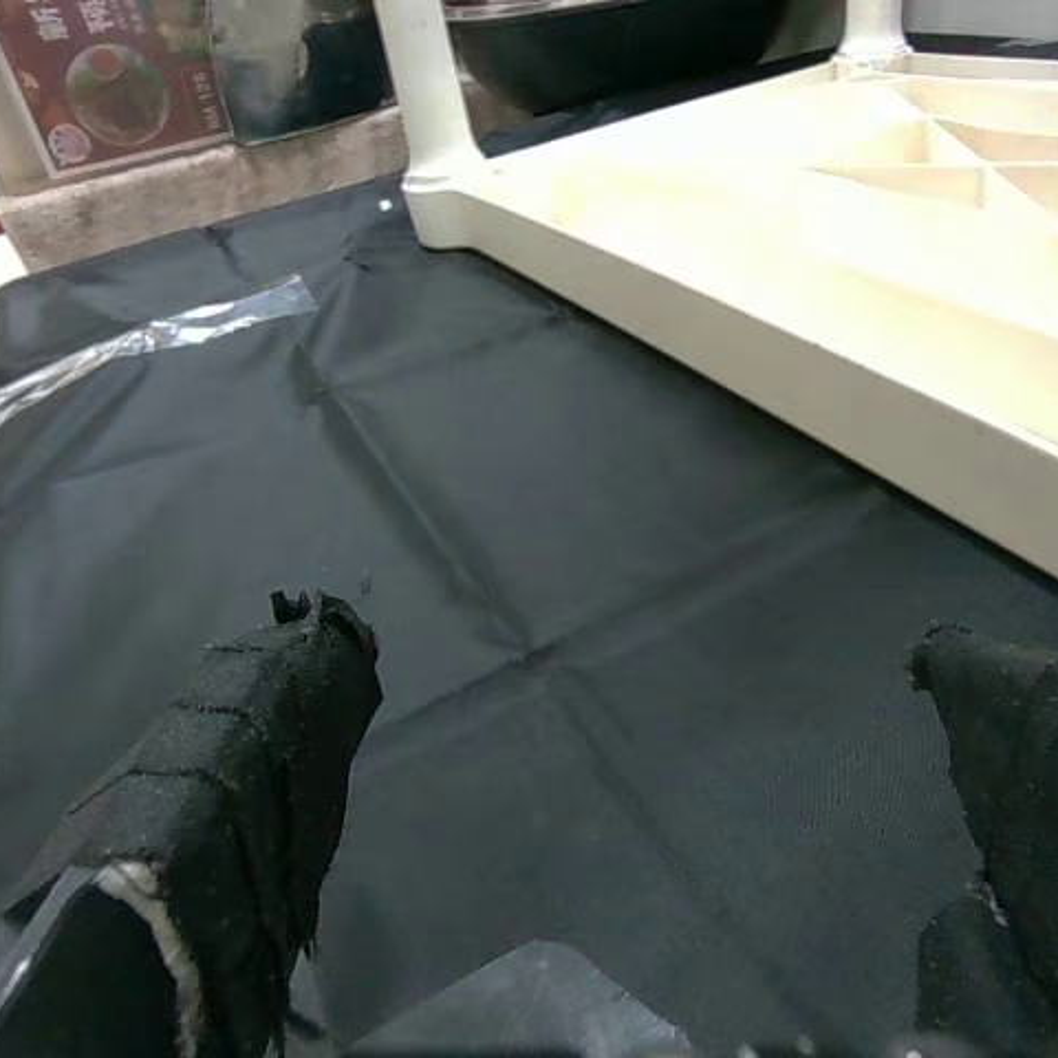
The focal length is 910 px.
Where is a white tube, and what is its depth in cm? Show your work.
Location: (873, 38)
Edge pixels: (845, 30), (902, 30)
Size in pixels = 902 - 845 = 57 px
Real size ~ 3.6 cm
Distance = focal length * real size / size in pixels = 910 * 3.6 / 57 = 57.5 cm
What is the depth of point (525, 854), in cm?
17.8
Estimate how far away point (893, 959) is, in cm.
15.1
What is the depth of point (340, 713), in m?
0.090
